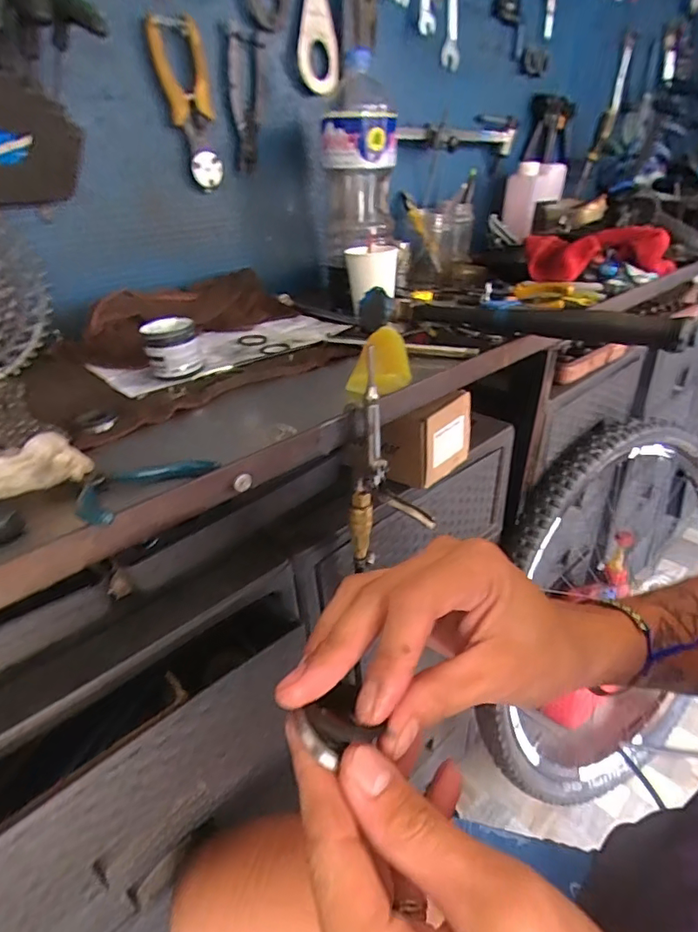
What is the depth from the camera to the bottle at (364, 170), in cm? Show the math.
Opposite edges: (358, 46), (358, 245)
Physical size parallel to the image plane ≈ 28.0 cm
Size in pixels = 245 - 46 = 199 px
Focal length ≈ 490 px
Distance = focal length * physical size / size in pixels = 490 * 28.0 / 199 = 68.9 cm
